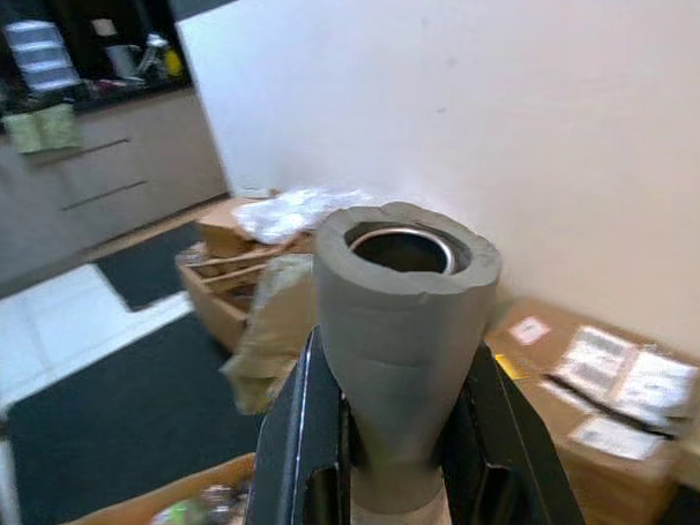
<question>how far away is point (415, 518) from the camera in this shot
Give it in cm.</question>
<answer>Depth: 10 centimeters.</answer>
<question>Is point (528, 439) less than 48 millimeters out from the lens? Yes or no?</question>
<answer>no</answer>
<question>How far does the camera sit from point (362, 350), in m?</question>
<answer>I'd estimate 0.06 meters.</answer>
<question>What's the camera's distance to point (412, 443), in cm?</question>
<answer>Depth: 8 centimeters.</answer>
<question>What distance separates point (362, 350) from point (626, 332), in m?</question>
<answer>Best guess: 1.01 meters.</answer>
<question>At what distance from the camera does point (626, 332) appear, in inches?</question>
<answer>Roughly 36 inches.</answer>
